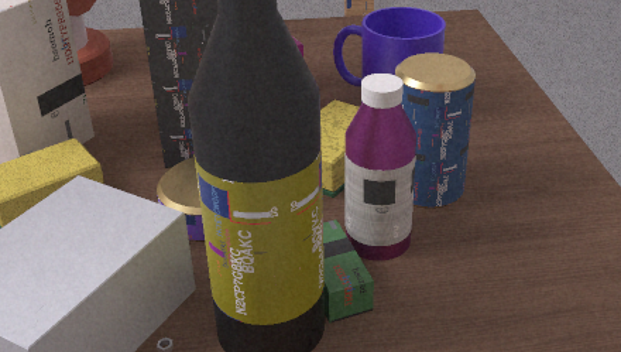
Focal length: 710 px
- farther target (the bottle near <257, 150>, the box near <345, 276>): the box
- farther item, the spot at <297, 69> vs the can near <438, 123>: the can near <438, 123>
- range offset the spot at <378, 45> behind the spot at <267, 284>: 0.239m
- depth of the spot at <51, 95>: 0.672m
